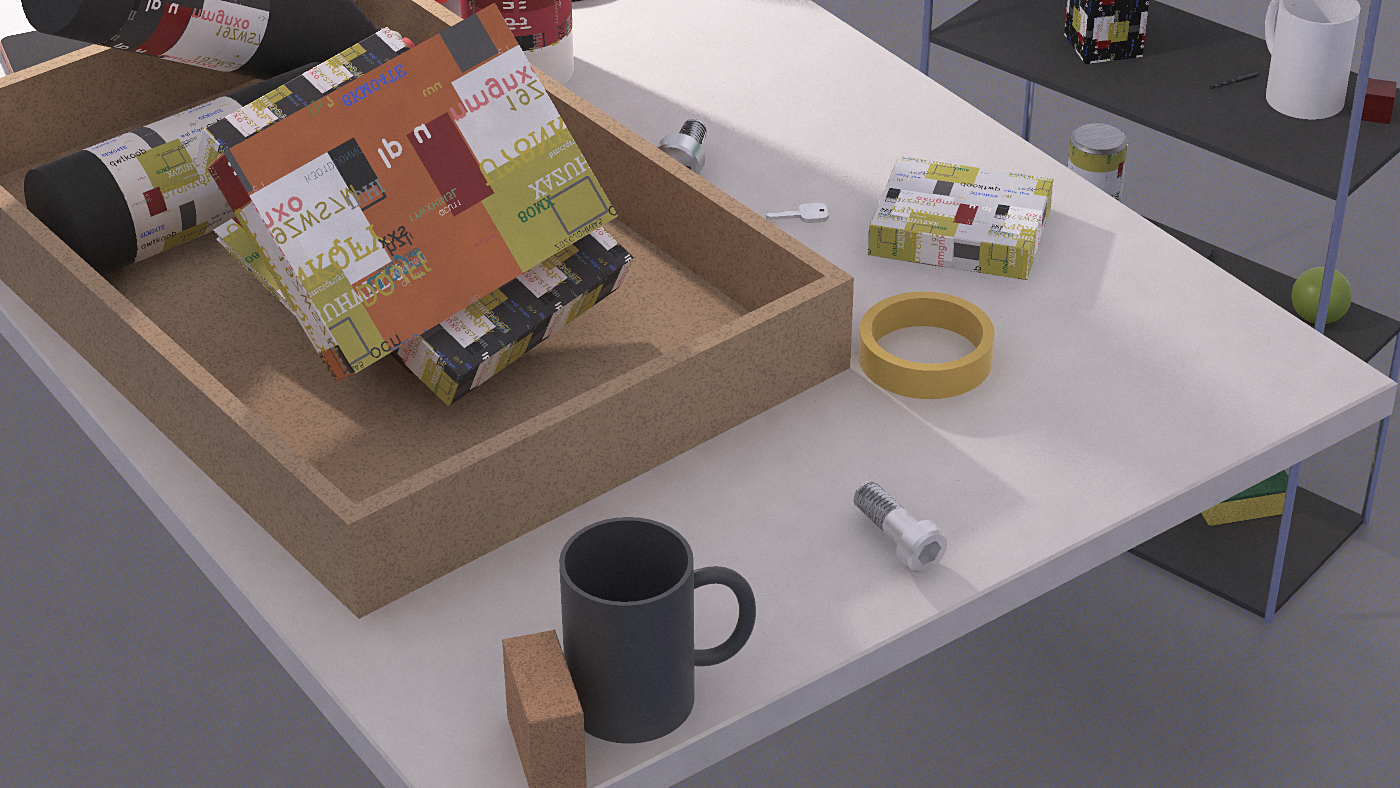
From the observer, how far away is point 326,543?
62.03 inches

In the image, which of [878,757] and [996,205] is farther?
[878,757]

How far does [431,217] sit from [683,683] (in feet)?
1.259

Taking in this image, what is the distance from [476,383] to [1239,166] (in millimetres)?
2235

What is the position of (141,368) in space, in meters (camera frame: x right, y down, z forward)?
(-0.367, -0.017, 1.711)

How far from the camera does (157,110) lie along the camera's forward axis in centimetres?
203.8

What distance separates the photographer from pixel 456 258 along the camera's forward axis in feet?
5.575

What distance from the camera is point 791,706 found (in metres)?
1.540

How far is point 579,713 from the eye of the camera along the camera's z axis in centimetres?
142.9

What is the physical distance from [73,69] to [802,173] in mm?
557

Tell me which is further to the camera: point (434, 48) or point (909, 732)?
point (909, 732)

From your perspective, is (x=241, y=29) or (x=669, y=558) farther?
(x=241, y=29)

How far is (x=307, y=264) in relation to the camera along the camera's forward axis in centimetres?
166.3

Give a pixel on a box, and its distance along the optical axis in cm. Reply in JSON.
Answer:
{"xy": [544, 711], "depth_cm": 142.9}

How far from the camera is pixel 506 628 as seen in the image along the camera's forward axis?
1.575 metres

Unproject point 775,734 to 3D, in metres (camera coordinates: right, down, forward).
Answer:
(0.082, 0.370, 2.829)

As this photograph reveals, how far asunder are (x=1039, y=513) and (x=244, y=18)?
27.27 inches

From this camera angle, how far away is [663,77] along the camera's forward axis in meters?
2.091
